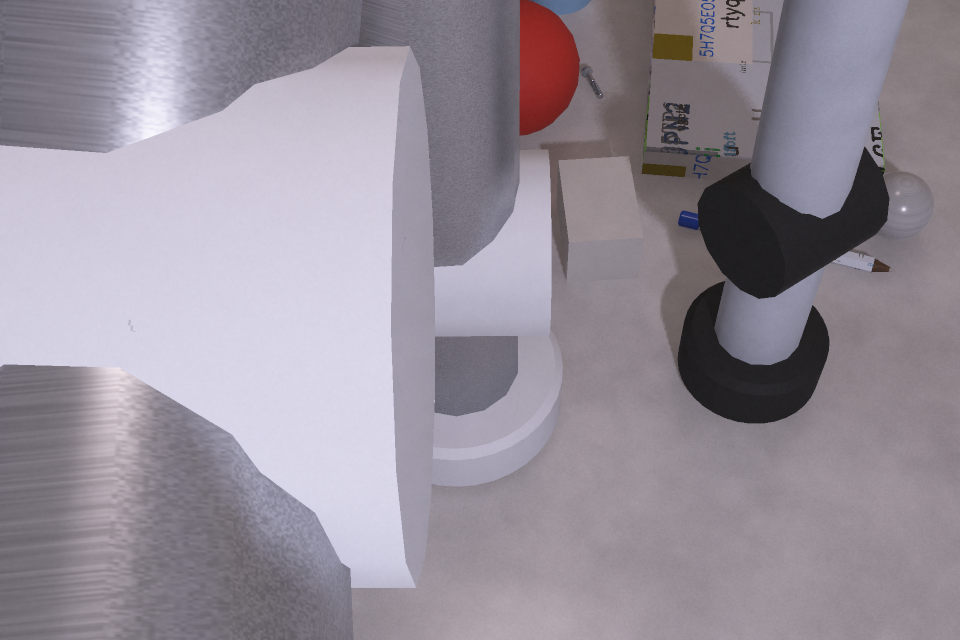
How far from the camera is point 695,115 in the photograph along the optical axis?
27.54 inches

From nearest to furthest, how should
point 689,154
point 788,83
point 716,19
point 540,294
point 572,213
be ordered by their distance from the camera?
point 788,83, point 540,294, point 572,213, point 689,154, point 716,19

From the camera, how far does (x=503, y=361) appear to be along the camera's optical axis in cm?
54.6

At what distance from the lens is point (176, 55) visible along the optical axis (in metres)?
0.148

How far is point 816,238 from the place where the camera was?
1.606 feet

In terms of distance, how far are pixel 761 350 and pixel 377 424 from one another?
0.451m

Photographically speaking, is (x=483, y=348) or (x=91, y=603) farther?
(x=483, y=348)

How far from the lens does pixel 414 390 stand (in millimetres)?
172

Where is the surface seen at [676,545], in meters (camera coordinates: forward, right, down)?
(0.560, 0.095, 0.109)

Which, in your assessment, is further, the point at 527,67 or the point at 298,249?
the point at 527,67

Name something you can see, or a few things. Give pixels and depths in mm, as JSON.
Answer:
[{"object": "ball", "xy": [907, 205], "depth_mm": 637}]

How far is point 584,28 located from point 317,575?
0.680 m

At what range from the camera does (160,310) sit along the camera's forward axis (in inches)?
5.52

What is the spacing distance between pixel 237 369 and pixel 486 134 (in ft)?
0.933

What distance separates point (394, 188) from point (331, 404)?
28 mm

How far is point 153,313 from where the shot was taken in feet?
0.460

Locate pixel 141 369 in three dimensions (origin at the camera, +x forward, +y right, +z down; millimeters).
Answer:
(141, -41, 6)

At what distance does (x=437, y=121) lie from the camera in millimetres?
400
